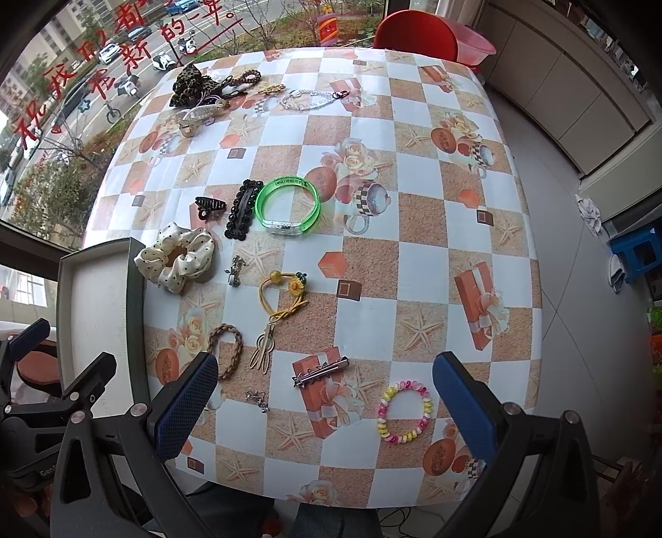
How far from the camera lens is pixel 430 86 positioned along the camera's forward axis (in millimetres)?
335

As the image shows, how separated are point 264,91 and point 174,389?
45.7 cm

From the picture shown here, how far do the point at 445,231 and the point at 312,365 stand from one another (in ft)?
0.728

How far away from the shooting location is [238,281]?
28.1 cm

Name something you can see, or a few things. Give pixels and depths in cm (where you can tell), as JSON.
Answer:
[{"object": "blue stool", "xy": [639, 252]}, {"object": "bead bracelet", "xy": [404, 412]}, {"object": "silver clip", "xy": [320, 371], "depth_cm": 25.3}]

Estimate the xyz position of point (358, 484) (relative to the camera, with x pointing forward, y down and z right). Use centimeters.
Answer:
(22.9, 23.8, 4.1)

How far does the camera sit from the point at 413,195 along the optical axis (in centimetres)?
29.3

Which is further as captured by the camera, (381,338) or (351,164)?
(351,164)

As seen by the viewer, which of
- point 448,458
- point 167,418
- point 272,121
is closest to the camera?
point 167,418

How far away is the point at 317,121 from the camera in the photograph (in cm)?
32.3

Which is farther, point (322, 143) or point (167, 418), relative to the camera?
point (322, 143)

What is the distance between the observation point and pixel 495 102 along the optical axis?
3.460ft

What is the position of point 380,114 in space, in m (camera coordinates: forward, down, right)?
(0.322, -0.257, 0.086)

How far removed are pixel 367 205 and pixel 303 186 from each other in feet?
0.266

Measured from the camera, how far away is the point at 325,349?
0.868ft

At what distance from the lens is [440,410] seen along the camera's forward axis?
24.3cm

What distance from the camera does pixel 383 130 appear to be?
315 millimetres

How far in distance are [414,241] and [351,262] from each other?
80 millimetres
